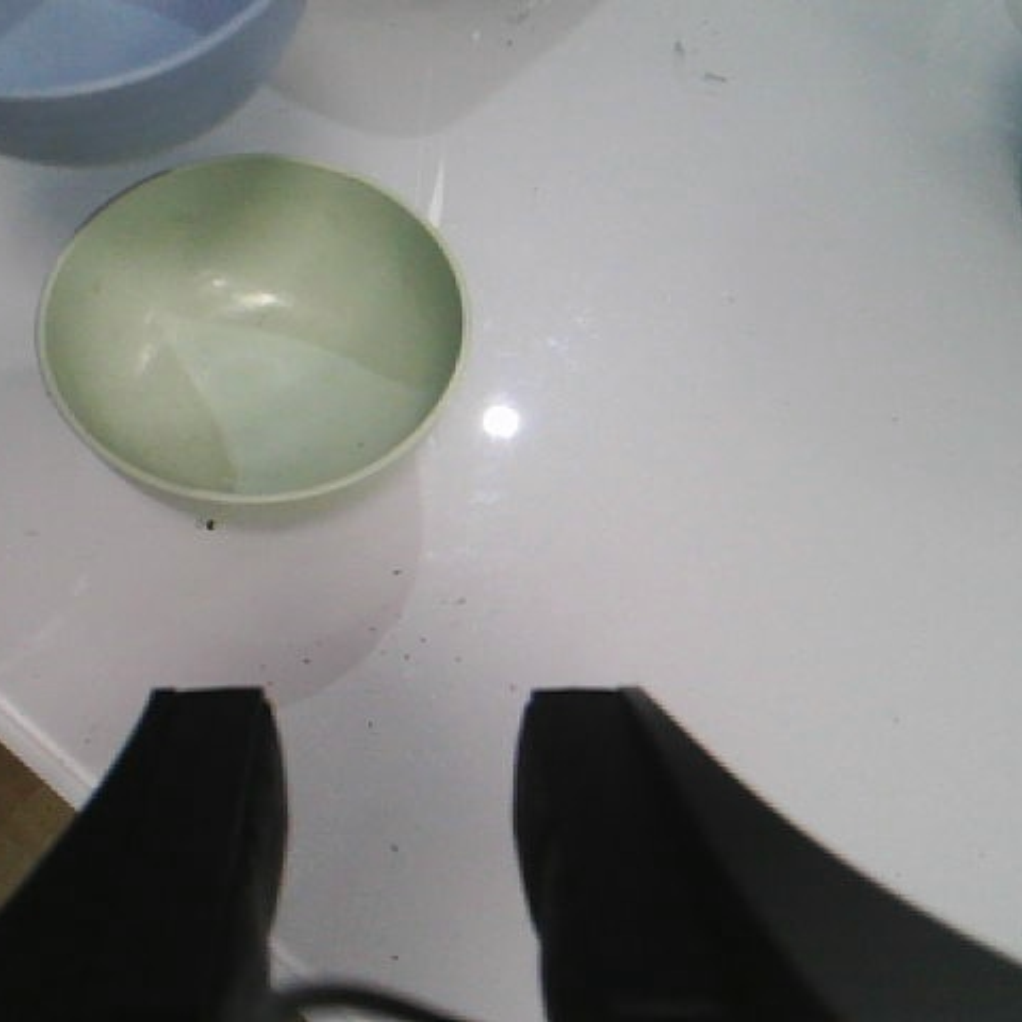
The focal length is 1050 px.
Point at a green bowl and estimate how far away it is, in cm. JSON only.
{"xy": [250, 331], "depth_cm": 37.6}
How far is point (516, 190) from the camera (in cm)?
43.6
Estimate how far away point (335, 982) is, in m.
0.293
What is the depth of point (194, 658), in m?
0.334
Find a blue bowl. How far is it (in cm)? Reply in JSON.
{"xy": [47, 58], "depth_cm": 33.8}
